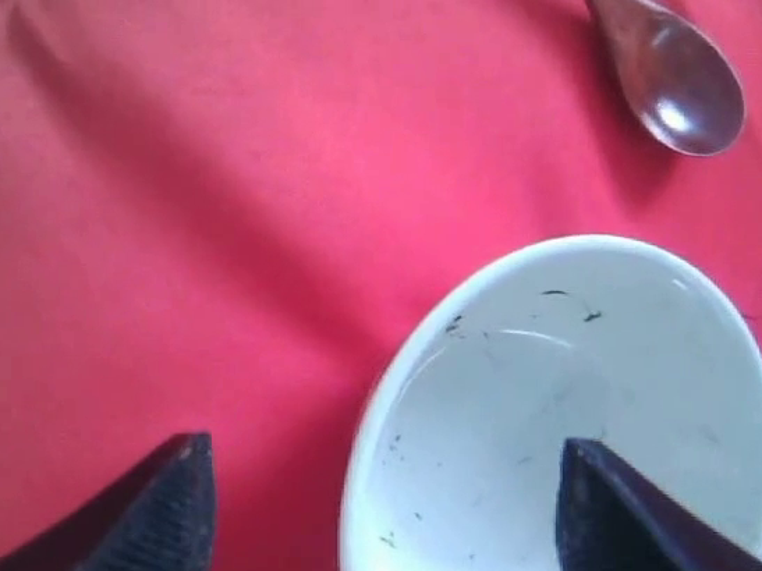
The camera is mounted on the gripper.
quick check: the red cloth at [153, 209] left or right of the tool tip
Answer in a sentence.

It's left for the red cloth at [153, 209].

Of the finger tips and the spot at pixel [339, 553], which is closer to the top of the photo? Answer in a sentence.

The finger tips are closer to the top edge than the spot at pixel [339, 553].

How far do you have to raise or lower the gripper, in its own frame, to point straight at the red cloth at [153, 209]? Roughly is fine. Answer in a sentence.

Go 3 centimetres up.

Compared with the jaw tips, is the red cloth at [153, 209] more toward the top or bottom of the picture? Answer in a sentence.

The red cloth at [153, 209] is closer to the top edge than the jaw tips.

